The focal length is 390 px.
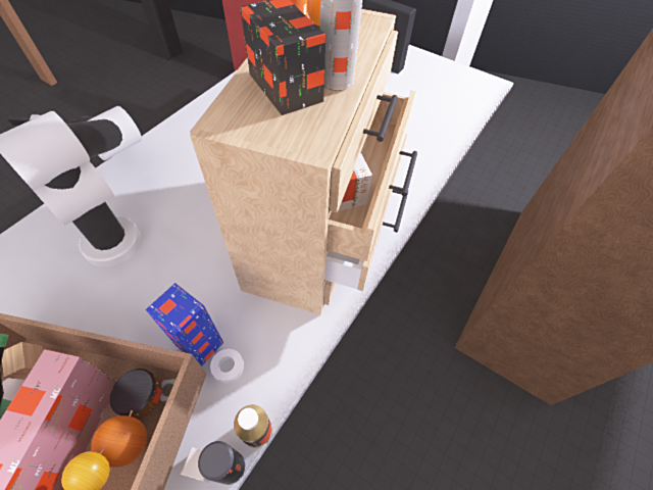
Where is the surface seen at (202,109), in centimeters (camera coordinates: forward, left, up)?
(124.8, 39.9, 43.5)

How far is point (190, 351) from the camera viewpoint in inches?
28.22

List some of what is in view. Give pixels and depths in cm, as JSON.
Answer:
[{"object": "block", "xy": [20, 359], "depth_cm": 68.6}, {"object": "box", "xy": [186, 323], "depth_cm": 65.1}, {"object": "bottle", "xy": [253, 426], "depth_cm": 62.4}]

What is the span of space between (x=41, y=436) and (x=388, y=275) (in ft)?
4.22

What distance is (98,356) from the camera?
0.79 metres

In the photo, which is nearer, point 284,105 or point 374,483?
point 284,105

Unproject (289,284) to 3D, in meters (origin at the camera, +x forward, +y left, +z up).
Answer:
(0.787, 0.076, -0.080)

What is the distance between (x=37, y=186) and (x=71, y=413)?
0.40 metres

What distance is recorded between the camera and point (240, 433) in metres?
0.64

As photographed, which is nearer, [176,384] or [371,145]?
[176,384]

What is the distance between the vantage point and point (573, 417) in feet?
4.46

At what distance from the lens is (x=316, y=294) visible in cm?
78.5

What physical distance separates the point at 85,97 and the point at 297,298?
7.180ft

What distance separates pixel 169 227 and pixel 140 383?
0.41 meters

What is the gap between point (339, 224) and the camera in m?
0.62

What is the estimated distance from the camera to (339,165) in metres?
0.52

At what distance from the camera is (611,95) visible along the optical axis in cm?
119.7

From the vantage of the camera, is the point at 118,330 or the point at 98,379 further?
the point at 118,330
